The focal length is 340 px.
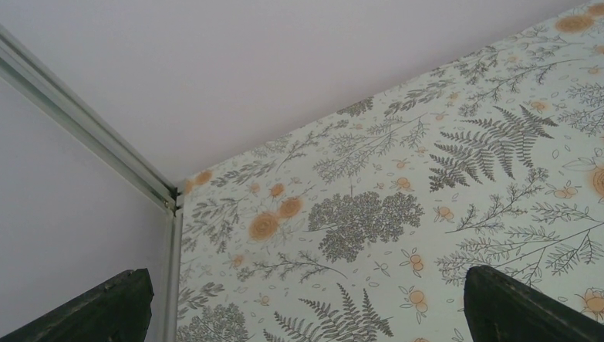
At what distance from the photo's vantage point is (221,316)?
14.38 inches

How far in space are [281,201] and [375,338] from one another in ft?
0.66

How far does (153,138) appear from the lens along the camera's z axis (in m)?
0.50

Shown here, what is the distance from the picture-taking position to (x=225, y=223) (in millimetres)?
449

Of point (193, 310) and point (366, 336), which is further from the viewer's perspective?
point (193, 310)

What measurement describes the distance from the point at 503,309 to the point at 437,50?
1.594ft

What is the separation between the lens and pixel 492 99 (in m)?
0.41

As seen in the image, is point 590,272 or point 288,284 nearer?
point 590,272

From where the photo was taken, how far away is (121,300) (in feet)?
0.26

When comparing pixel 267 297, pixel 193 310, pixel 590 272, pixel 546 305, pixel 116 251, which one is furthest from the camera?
pixel 116 251

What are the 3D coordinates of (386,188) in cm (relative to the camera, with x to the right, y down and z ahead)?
(9.9, 2.1, 39.1)

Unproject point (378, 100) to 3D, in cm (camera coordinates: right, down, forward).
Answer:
(11.2, -10.3, 49.0)

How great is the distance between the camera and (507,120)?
15.28 inches

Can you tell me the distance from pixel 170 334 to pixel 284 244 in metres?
0.16

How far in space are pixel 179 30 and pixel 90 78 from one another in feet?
0.44

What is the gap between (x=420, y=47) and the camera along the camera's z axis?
1.578 feet

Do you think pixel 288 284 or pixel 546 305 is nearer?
pixel 546 305

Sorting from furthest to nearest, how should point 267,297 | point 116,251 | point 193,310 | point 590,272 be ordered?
1. point 116,251
2. point 193,310
3. point 267,297
4. point 590,272

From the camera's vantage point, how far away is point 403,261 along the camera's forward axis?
0.33m

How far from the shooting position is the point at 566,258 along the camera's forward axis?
0.28 m

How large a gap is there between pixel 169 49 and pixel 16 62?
0.17 metres

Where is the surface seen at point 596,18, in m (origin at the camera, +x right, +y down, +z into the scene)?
(0.389, -0.201, 0.436)
